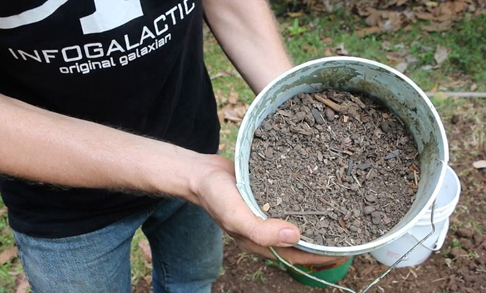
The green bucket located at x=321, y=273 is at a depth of 1.76 meters.
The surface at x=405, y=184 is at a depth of 1.14 meters.
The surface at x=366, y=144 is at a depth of 1.17 meters.
